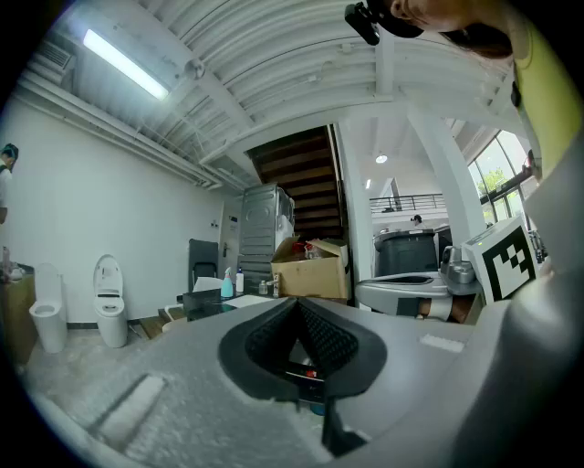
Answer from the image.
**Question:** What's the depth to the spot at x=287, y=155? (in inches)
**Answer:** 77.8 in

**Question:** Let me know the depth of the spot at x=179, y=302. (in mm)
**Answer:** 1820 mm

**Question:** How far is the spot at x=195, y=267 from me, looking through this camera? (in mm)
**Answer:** 2093 mm

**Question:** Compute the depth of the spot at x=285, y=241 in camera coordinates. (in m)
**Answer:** 1.096 m

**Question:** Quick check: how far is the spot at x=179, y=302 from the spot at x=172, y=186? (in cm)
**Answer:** 199.5 cm

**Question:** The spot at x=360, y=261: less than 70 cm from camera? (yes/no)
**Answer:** no

